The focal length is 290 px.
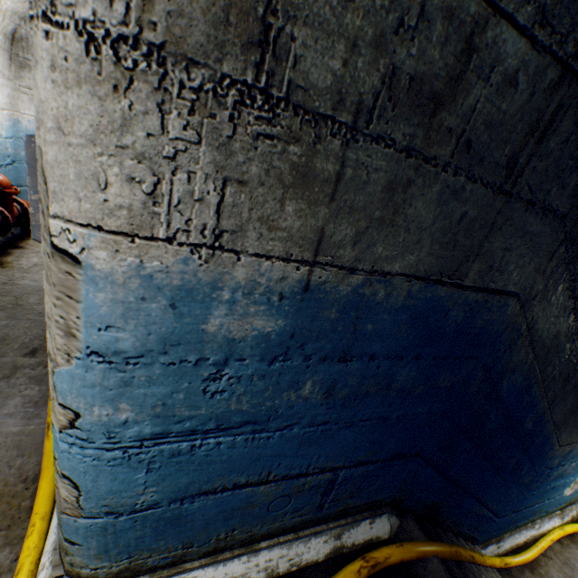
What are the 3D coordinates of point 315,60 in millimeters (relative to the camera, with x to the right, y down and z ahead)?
(55, -475, 600)

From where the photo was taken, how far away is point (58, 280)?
26.0 inches

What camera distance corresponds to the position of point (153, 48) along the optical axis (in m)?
0.51

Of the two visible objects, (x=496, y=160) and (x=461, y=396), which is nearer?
(x=496, y=160)

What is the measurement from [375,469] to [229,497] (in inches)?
29.6

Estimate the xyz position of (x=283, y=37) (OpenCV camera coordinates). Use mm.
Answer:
(-11, -490, 563)

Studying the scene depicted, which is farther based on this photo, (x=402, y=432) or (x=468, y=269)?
(x=402, y=432)

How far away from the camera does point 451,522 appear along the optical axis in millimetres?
2301

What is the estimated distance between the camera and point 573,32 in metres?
0.75

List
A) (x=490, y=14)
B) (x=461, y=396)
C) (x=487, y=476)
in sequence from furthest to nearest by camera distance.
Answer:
(x=487, y=476) > (x=461, y=396) > (x=490, y=14)

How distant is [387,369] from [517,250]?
0.67m

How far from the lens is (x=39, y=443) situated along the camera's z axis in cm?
171

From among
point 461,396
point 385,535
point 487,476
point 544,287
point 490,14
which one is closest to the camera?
point 490,14

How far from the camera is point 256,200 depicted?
2.25 feet

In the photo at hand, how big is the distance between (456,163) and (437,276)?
1.20 feet

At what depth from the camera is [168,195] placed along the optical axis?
62 cm

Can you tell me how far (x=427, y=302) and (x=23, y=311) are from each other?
11.3 feet

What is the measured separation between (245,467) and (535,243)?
141 centimetres

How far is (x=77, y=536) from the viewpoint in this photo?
1007mm

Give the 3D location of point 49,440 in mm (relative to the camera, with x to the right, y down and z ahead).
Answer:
(-1361, 859, 1641)

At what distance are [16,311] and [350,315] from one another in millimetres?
3263

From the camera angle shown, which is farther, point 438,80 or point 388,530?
point 388,530

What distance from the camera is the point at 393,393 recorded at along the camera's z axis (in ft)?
4.04
